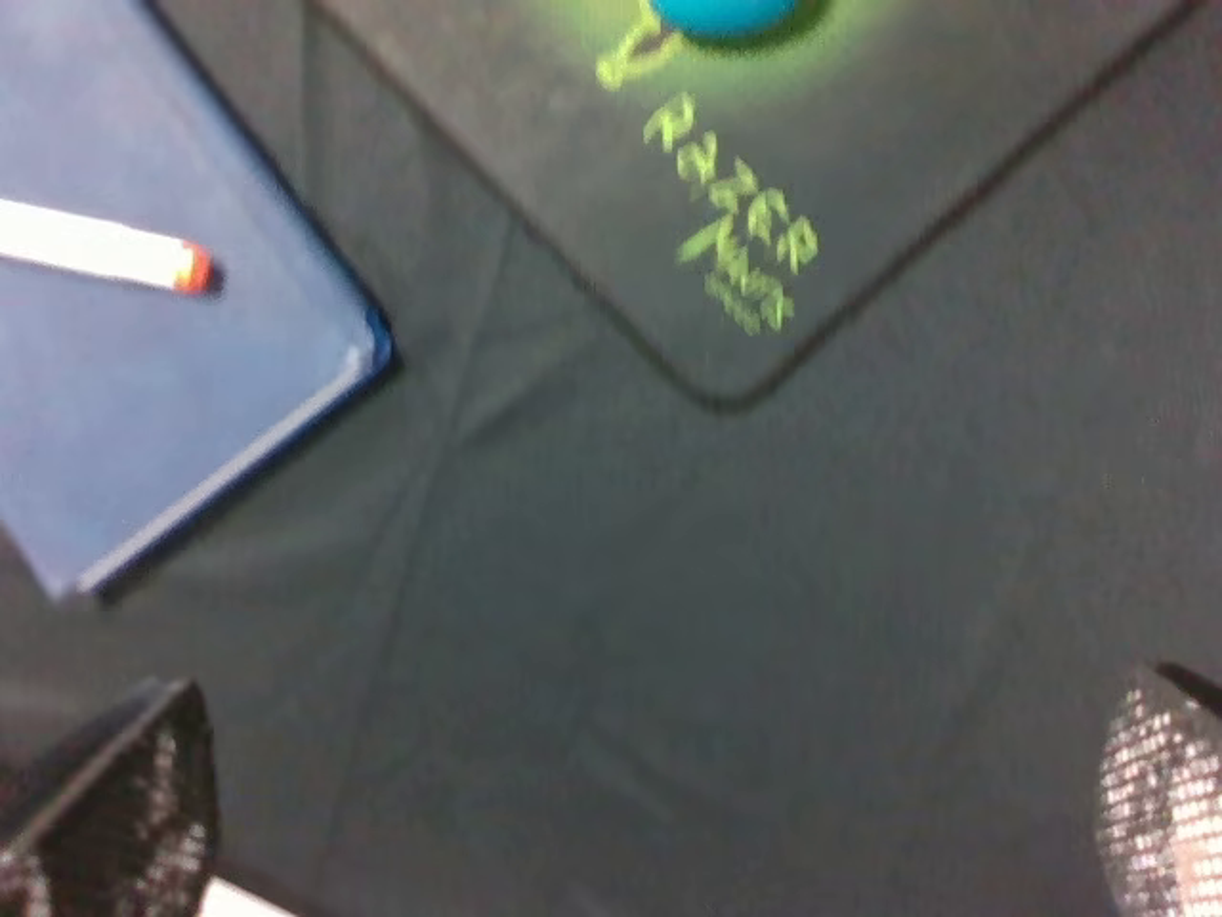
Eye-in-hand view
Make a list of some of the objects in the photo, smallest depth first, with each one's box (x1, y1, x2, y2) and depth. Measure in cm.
black mouse pad: [317, 0, 1176, 397]; 39.8 cm
blue book: [0, 0, 391, 598]; 43.1 cm
white marker: [0, 199, 216, 294]; 43.2 cm

